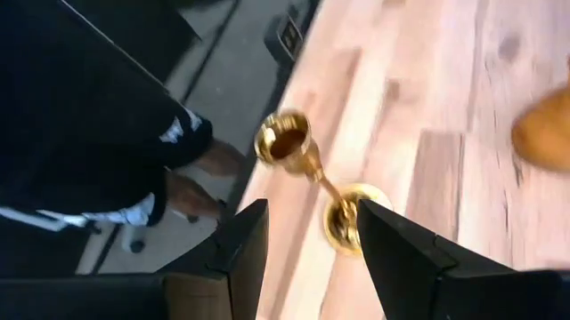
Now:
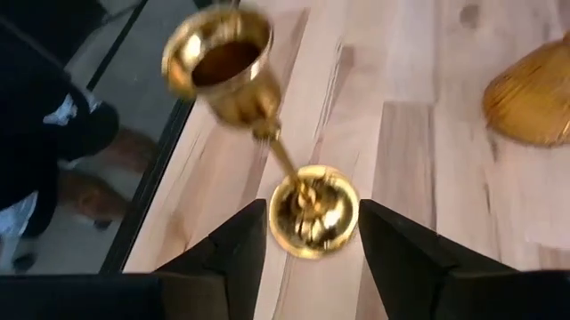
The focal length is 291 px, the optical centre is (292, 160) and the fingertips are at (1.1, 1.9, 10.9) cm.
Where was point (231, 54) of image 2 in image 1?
[291, 137]
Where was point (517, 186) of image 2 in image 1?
[536, 207]
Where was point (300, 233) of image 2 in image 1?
[348, 238]
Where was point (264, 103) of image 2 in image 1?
[310, 162]
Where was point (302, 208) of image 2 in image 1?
[347, 218]
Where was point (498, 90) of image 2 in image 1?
[525, 122]
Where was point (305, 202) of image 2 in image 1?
[349, 214]
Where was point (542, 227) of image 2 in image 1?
[556, 244]
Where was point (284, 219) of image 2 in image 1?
[333, 226]
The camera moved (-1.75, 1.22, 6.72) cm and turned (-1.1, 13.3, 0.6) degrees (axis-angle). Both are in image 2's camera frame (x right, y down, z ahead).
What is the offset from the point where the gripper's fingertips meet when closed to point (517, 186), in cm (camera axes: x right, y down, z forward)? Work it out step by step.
In image 1: (536, 207)
Lens distortion: small
Corrected for the turn = (536, 207) rotated by (1.1, -13.3, -0.6) degrees = (438, 193)
Parallax in x = 438 - 517 = -79 px
Pixels from centre = 438 - 292 = 146 px
Depth = (focal length * move right - pixels from centre * move ahead) / parallax = (291 * (-1.75) - 146 * 6.72) / (-79) = (-509.25 - 981.12) / (-79) = -1490.37 / (-79) = 18.9 cm
Right of the camera: about 14.8 cm
Down from the camera: about 1.7 cm
From the fingertips = (right, down, depth) - fingertips = (14.8, 1.7, 18.9) - (1.1, 1.9, 10.9) = (13.7, -0.2, 8.0) cm
Between the fingers? no
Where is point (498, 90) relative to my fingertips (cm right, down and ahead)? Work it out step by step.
In image 1: (525, 122)
Lens distortion: small
Corrected for the turn = (525, 122) rotated by (1.1, -13.3, -0.6) degrees = (430, 120)
Parallax in x = 430 - 498 = -68 px
Pixels from centre = 430 - 292 = 138 px
Depth = (focal length * move right - pixels from centre * move ahead) / parallax = (291 * (-1.75) - 138 * 6.72) / (-68) = (-509.25 - 927.36) / (-68) = -1436.61 / (-68) = 21.1 cm
Right of the camera: about 15.1 cm
Down from the camera: about -5.2 cm
From the fingertips = (right, down, depth) - fingertips = (15.1, -5.2, 21.1) - (1.1, 1.9, 10.9) = (14.0, -7.1, 10.2) cm
Between the fingers? no
